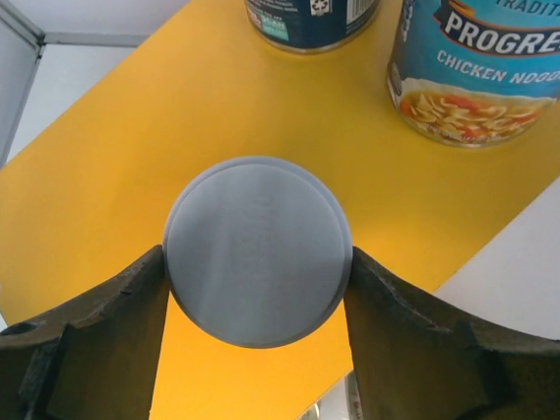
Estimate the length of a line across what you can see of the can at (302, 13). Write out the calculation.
Physical span ≈ 7.3 cm
Edges: (247, 13), (374, 13)
Span in pixels = 374 - 247 = 127 px
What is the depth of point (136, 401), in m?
0.100
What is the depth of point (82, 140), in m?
0.250
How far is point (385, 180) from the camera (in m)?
0.207
